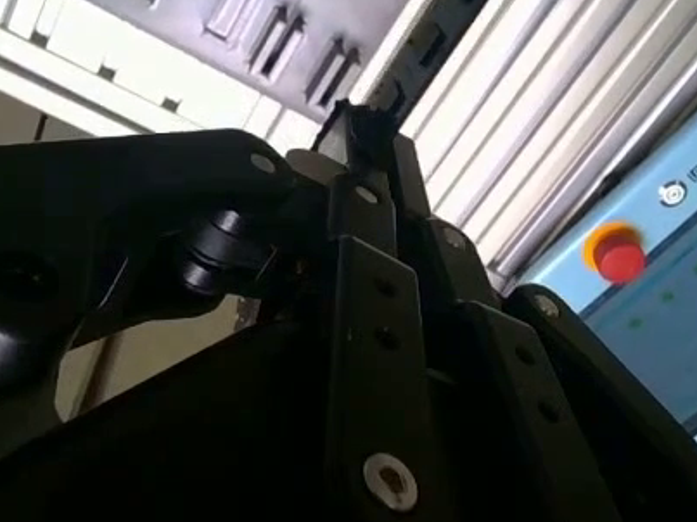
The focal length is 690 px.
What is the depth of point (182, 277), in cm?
10.6
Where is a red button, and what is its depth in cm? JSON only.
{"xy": [620, 256], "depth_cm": 40.6}
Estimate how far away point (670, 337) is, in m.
0.47
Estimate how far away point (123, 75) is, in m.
0.39
